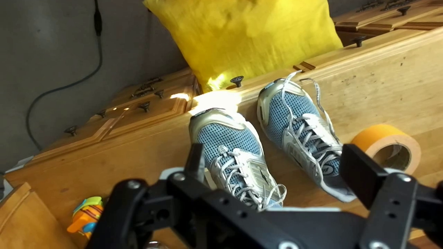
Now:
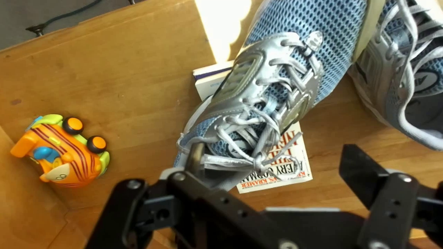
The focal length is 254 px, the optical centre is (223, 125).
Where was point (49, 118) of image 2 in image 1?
[93, 200]
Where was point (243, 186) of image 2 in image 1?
hidden
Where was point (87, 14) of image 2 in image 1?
[78, 86]
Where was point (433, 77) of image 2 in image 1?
[331, 168]
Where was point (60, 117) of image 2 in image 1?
[100, 198]
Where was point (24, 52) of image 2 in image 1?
[77, 156]
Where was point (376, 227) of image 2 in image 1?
on the gripper
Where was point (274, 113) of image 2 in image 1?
[253, 197]
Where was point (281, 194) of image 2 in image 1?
hidden
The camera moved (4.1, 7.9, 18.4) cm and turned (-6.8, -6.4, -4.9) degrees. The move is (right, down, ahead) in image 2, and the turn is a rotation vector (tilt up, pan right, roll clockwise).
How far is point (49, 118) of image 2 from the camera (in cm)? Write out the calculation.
In image 1: (93, 200)
Lens distortion: small
Corrected for the turn = (93, 200) rotated by (6.8, 6.4, 4.9) degrees = (125, 156)
Parallax in x = 125 - 49 = 76 px
Pixels from centre = 125 - 223 = -98 px
Depth = (focal length * move right - pixels from centre * move ahead) / parallax = (254 * 4.1 - (-98) * 18.4) / 76 = (1041.4 - (-1803.2)) / 76 = 2844.6 / 76 = 37.4 cm
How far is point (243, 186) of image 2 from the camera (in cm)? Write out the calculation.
In image 1: hidden, so can't triangulate
Depth by eye ~ 36.7 cm
